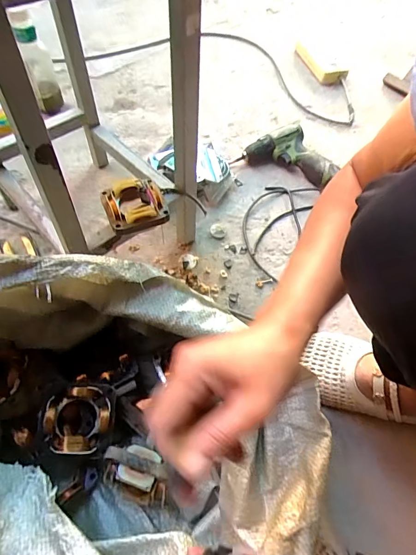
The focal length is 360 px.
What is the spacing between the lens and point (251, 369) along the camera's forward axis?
243 mm

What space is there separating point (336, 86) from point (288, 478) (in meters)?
0.972

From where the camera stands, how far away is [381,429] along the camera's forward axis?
0.509 meters

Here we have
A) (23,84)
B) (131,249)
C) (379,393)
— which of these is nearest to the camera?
(23,84)

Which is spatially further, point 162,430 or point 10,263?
point 10,263

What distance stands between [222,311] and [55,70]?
79.0cm

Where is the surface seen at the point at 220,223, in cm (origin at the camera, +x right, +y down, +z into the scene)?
(2.3, -10.4, 69.9)

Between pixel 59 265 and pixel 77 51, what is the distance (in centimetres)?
40.4

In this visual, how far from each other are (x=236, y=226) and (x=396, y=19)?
1.068m

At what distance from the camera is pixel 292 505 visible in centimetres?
36.6

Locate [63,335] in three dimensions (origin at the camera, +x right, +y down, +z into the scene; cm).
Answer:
(-17.3, 6.9, 43.7)

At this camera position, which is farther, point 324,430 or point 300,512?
point 324,430

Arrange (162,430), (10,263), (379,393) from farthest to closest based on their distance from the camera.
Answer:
1. (379,393)
2. (10,263)
3. (162,430)

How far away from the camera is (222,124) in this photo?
864mm

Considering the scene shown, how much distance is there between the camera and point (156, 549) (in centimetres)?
35.2

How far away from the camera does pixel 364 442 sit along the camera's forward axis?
50.4cm

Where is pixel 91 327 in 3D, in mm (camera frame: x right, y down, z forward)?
(-144, 61, 450)

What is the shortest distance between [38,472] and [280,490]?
25.0 centimetres

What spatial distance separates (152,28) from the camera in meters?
1.000

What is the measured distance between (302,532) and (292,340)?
8.07 inches

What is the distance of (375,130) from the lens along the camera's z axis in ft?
2.972

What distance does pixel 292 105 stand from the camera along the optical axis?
0.919 metres

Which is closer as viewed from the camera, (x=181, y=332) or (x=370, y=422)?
(x=181, y=332)
